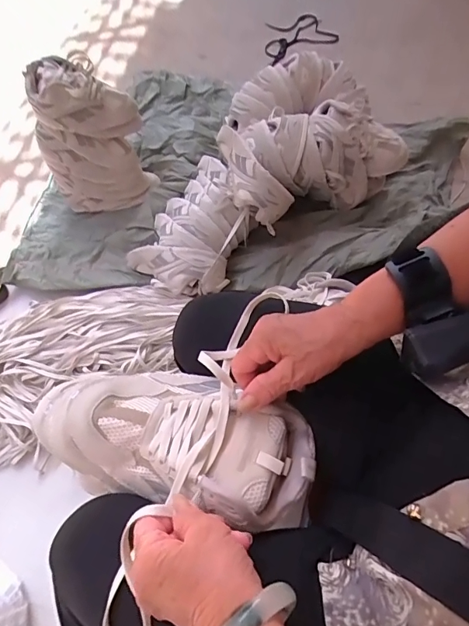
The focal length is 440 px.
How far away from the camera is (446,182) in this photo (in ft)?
3.608

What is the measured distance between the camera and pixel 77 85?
2.954 ft

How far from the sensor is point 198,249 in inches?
34.50

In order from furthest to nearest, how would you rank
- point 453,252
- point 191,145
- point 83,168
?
point 191,145 → point 83,168 → point 453,252

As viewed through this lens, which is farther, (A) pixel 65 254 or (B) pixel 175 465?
(A) pixel 65 254

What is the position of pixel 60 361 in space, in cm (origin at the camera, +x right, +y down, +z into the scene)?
(-32.0, 8.9, 80.4)

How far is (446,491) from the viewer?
249 mm

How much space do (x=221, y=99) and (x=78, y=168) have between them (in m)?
0.542

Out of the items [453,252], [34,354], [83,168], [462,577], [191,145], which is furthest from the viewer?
[191,145]

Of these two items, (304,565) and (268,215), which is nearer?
(304,565)

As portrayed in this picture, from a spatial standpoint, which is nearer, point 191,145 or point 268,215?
point 268,215

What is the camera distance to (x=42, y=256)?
1006 millimetres

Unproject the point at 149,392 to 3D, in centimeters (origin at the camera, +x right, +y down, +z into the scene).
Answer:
(-8.1, 7.5, 41.5)

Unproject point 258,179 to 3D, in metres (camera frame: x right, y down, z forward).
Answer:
(0.045, -0.253, 0.832)

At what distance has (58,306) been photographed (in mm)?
850

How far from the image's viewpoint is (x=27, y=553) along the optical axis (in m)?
0.717

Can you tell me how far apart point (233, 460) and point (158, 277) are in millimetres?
602

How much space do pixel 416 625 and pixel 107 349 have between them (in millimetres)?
665

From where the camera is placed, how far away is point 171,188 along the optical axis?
1.097 m

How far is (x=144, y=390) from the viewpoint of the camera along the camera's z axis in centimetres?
41.8

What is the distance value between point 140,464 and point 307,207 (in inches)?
32.61

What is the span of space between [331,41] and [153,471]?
1711 mm

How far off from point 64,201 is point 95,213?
87 mm
